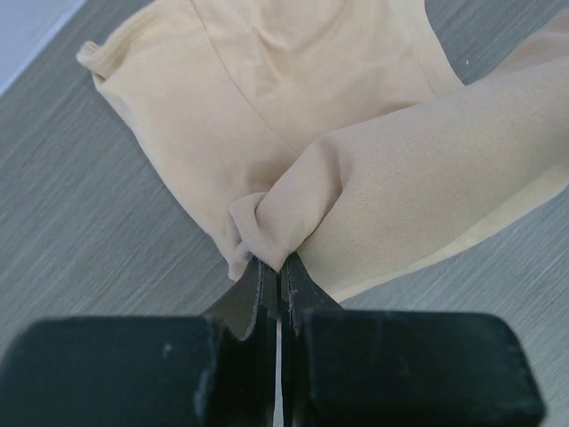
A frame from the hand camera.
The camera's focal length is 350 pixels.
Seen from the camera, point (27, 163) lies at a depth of 30 cm.
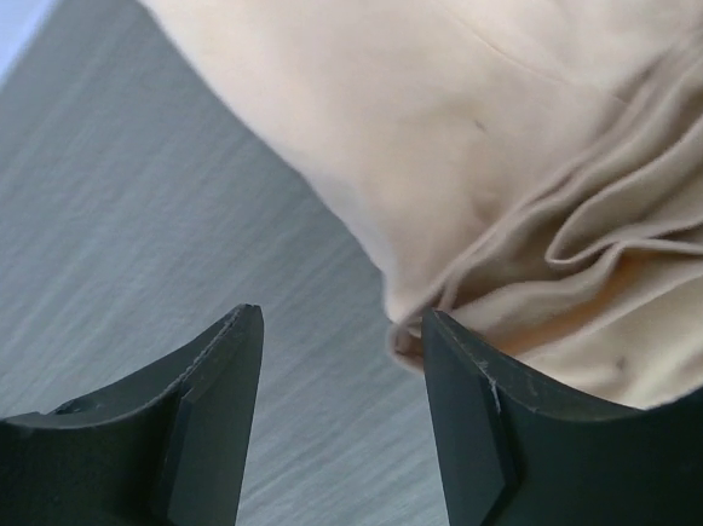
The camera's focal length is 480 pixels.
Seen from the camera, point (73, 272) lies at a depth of 28 cm.
